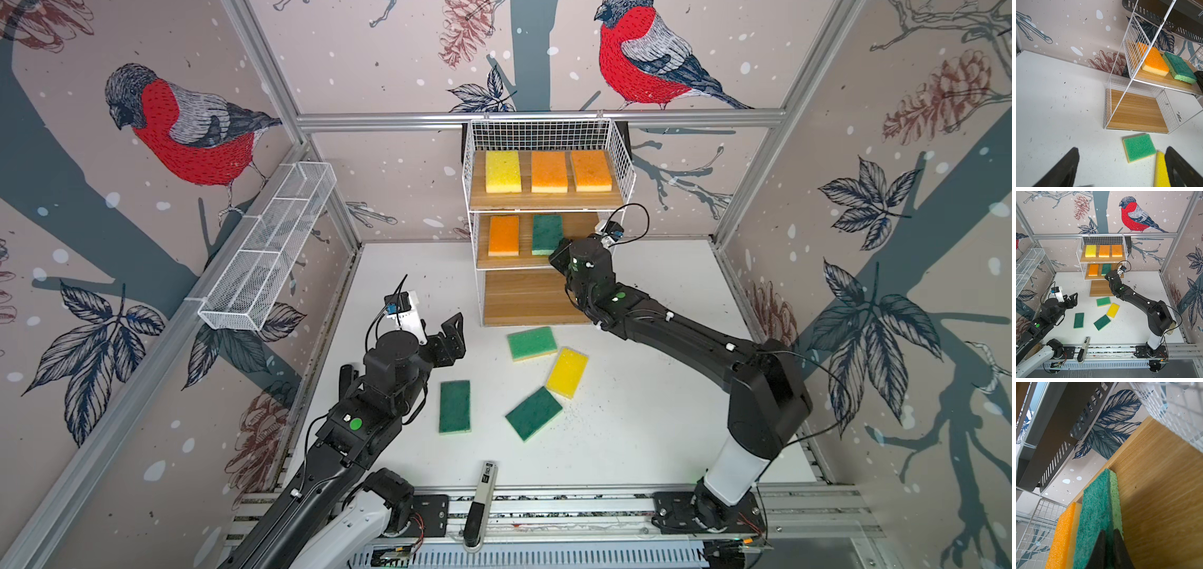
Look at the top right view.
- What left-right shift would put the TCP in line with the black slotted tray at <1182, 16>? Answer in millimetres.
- Right 208 mm
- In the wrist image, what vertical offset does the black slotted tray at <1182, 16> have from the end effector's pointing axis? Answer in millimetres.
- Up 139 mm
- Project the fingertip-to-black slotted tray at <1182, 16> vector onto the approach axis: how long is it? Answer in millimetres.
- 349 mm
